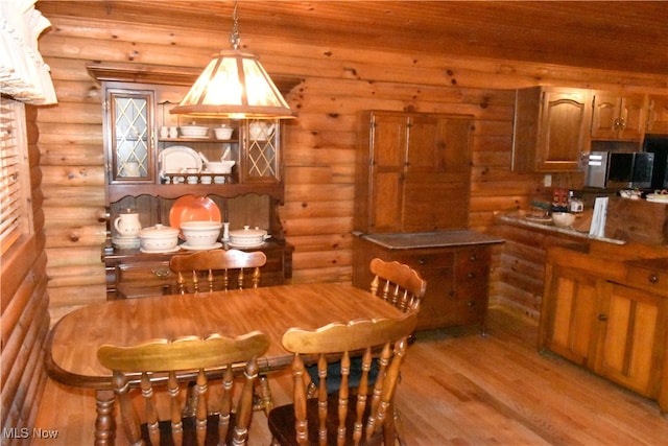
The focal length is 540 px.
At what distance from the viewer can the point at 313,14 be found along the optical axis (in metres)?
3.16

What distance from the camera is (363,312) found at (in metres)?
2.30

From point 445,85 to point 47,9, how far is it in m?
2.80

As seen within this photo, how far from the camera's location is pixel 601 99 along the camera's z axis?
14.4 ft

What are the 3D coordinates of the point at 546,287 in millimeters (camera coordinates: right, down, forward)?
(1415, 431, 3566)

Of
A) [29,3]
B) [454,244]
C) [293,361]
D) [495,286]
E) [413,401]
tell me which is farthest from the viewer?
[495,286]

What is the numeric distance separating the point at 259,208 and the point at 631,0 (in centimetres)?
259

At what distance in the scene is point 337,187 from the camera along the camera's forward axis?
13.4 ft

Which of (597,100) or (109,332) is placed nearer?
(109,332)

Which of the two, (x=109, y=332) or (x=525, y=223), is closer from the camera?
(x=109, y=332)

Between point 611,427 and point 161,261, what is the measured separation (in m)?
2.64

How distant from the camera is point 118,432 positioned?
8.57 feet

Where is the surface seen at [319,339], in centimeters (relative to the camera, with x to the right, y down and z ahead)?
(-4, 35, 162)

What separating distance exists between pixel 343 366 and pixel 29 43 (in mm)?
1735

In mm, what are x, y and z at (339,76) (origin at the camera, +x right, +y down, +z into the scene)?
(42, -1076, 3943)

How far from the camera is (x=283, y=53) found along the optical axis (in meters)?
3.76

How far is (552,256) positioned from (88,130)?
3100 mm

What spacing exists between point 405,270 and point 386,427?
79cm

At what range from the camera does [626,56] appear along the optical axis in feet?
14.3

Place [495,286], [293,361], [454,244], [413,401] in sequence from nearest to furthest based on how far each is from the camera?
[293,361] → [413,401] → [454,244] → [495,286]

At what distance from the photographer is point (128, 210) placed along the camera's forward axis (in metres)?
3.47

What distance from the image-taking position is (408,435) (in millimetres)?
2645

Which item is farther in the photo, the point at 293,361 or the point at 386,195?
the point at 386,195
